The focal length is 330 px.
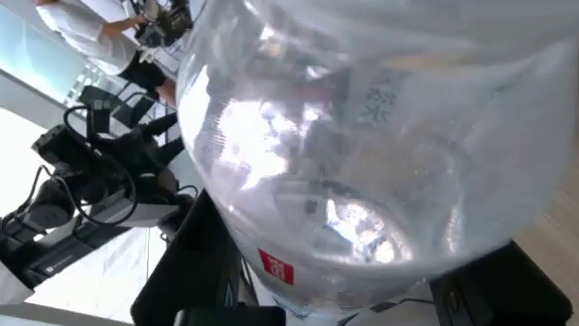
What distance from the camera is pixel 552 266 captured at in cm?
31.6

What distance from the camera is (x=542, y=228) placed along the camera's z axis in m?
0.339

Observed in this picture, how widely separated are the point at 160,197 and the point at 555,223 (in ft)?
1.816

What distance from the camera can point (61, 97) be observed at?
370.4 centimetres

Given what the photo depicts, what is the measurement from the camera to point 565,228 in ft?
1.071

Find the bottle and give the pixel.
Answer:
(375, 139)

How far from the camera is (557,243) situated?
0.324m

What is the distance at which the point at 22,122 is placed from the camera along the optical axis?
338.9 centimetres

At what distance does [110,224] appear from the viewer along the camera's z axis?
1.747 ft

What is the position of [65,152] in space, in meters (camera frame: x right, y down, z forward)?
(-0.341, -0.016, 0.494)

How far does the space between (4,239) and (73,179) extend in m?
0.165

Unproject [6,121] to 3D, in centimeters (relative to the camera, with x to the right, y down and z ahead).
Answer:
(-281.0, -40.9, 324.2)

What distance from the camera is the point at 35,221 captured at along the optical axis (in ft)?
1.718
